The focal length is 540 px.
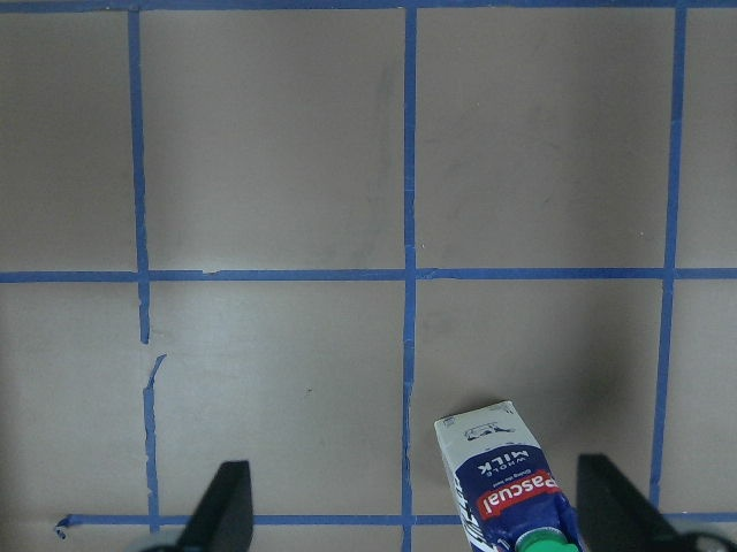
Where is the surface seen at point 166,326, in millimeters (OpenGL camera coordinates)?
(-189, -46, -495)

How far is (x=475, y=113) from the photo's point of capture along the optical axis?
0.47 meters

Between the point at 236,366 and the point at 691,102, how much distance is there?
0.47m

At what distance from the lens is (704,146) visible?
475 millimetres

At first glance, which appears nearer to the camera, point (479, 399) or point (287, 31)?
point (287, 31)

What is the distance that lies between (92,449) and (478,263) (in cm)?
40.4

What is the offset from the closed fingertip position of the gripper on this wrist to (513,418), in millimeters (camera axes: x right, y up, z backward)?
(109, -64, -297)

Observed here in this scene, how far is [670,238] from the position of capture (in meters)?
0.48

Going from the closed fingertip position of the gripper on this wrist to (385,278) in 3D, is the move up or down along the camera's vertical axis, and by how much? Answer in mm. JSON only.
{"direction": "up", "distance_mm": 55}

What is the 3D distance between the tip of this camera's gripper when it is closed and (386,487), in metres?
0.38

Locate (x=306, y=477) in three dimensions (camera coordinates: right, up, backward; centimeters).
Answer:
(-6.1, -19.3, -51.2)

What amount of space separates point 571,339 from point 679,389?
0.11 m

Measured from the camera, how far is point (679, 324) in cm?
49.4

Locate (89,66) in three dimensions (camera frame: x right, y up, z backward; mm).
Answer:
(-247, 185, -469)

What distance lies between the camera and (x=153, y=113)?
18.64 inches

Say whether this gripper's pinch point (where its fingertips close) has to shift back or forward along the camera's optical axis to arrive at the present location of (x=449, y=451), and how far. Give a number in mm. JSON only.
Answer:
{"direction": "forward", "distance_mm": 271}

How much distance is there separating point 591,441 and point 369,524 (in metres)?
0.23

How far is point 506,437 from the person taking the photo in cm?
41.0

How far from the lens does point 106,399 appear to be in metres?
0.50

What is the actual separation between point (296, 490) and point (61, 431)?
9.05 inches

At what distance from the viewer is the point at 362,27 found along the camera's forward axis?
465 mm

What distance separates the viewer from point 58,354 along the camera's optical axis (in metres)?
0.50

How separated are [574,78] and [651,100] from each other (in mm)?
71
